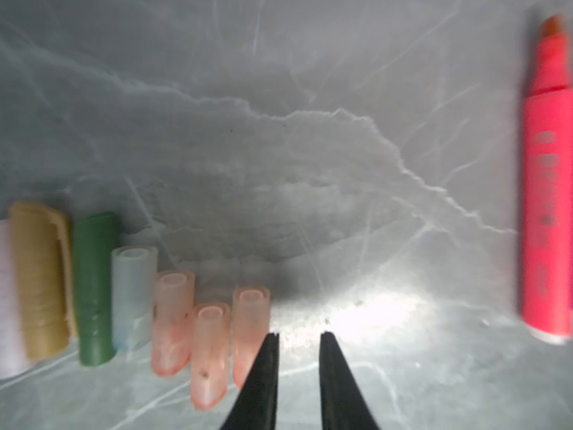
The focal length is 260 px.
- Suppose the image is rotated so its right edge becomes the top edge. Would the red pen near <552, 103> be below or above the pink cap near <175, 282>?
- Above
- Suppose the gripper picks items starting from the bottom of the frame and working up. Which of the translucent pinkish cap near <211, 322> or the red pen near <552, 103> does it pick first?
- The translucent pinkish cap
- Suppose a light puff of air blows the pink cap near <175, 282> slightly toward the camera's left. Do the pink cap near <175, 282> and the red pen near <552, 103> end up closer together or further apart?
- Further apart
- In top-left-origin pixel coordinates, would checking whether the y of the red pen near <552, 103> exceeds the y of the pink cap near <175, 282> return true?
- No
